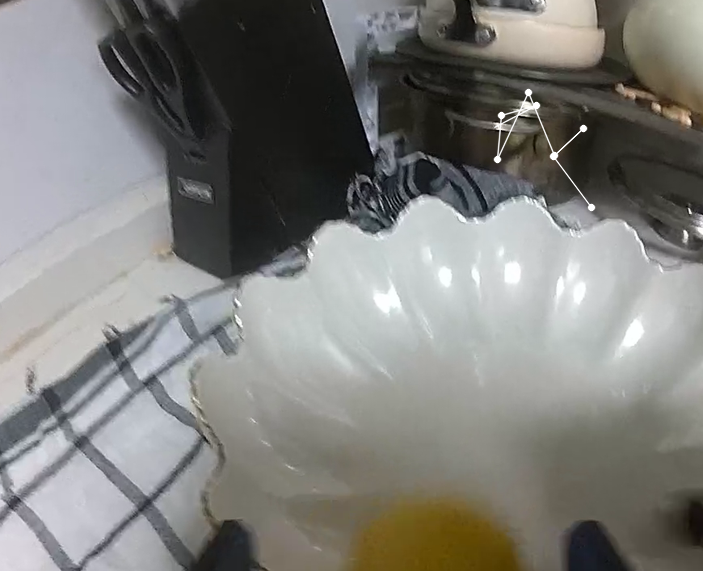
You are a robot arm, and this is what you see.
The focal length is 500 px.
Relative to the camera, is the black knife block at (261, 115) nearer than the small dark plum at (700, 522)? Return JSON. {"answer": false}
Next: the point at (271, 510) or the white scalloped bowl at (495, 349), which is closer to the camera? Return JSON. {"answer": "point at (271, 510)"}
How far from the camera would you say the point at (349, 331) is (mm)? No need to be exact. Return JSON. {"answer_mm": 270}
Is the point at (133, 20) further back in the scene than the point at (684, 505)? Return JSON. {"answer": true}
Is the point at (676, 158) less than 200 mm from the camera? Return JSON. {"answer": false}
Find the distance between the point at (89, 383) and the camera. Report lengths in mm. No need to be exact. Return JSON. {"answer_mm": 282}
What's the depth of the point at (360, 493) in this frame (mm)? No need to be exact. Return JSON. {"answer_mm": 208}
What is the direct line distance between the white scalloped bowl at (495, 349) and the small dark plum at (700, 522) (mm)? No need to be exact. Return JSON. {"answer_mm": 151}
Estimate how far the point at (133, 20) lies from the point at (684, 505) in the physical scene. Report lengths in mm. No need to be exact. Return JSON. {"answer_mm": 413}
